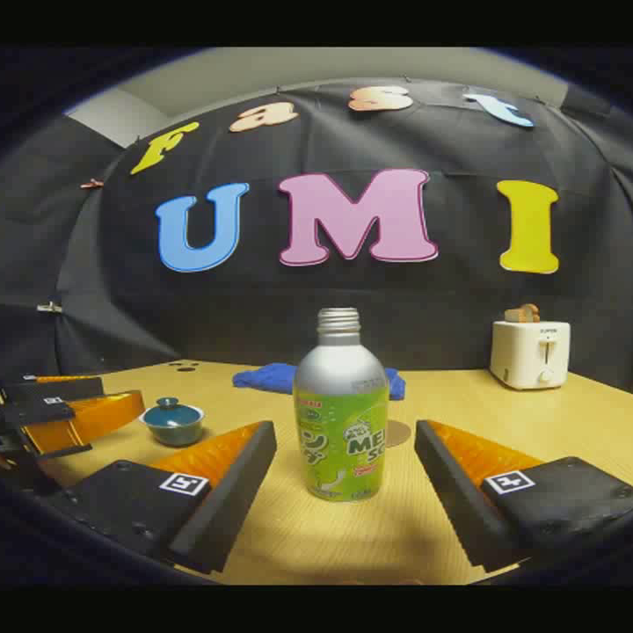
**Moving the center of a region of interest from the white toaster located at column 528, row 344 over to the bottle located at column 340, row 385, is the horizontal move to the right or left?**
left

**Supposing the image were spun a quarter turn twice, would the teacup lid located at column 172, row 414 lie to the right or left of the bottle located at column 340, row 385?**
right

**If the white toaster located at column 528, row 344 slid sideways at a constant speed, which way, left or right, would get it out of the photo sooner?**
right

